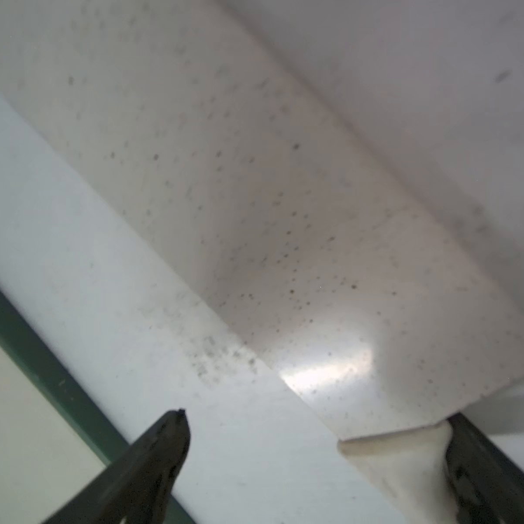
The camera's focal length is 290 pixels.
**left or right of the jaws: the blade @ (246, 204)**
Left.

**how to center the jaws on the handle @ (401, 467)? left or right, up or down, how much
Answer in cm.**
2.8 cm right / 0.1 cm down.

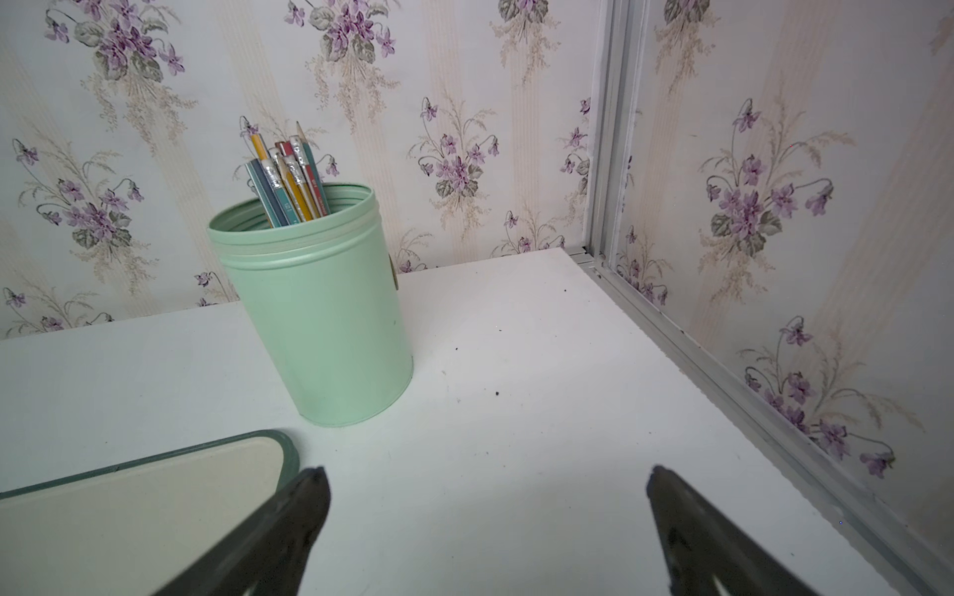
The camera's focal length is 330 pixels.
**left or right of the jaws: the cup @ (314, 309)**
Left.

**how to center the jaws on the pencils @ (288, 180)? left or right, up or down, how much
Answer in cm.**
13.2 cm left / 5.2 cm up.

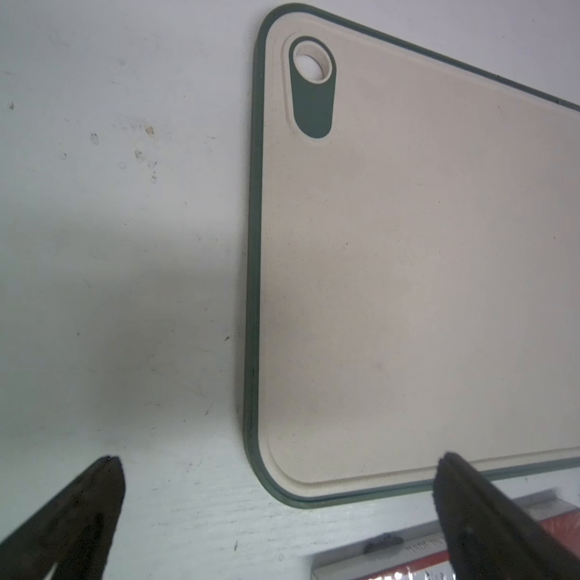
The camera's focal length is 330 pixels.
**left or right of the jaws: the flat red-and-white box @ (399, 552)**
Right.

